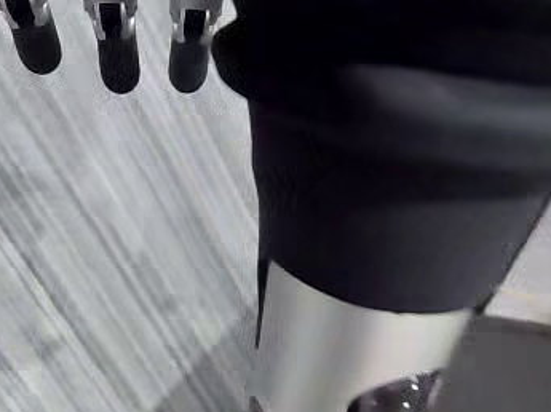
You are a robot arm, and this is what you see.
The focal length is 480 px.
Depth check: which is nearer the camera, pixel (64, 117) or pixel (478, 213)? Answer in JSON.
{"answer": "pixel (478, 213)"}
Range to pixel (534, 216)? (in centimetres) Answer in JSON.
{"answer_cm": 6.9}
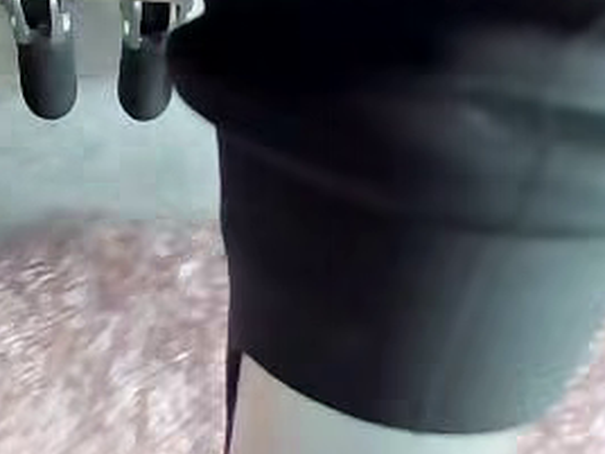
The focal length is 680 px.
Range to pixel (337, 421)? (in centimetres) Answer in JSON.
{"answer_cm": 6.7}
